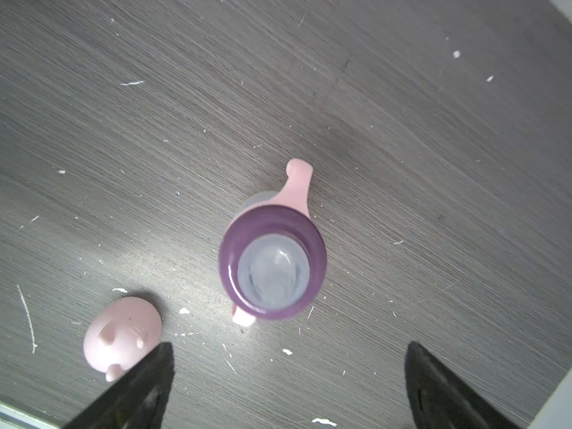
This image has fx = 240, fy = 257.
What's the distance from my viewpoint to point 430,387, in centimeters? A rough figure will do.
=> 8 cm.
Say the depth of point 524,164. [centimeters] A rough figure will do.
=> 29 cm.
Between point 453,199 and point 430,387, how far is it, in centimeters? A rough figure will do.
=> 28 cm.
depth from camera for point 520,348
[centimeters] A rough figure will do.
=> 32 cm.
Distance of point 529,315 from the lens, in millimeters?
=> 313 mm.
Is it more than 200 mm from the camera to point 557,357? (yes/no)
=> Yes.
